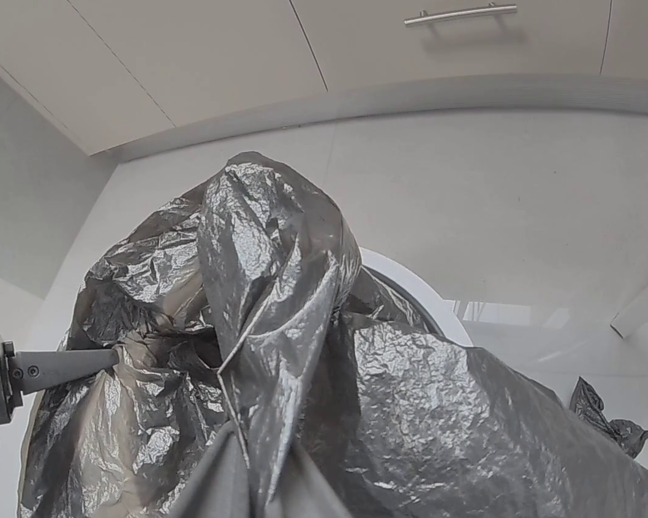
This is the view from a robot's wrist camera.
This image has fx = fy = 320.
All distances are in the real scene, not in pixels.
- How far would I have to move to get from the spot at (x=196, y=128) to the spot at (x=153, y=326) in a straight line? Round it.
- 70 cm
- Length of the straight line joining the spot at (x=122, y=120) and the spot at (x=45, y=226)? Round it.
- 40 cm
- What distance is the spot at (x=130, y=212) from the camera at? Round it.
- 74 cm
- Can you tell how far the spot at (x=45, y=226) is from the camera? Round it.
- 68 cm
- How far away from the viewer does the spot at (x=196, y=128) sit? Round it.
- 73 cm
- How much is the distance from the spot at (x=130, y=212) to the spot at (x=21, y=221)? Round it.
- 32 cm
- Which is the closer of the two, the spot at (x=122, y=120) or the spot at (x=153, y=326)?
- the spot at (x=153, y=326)
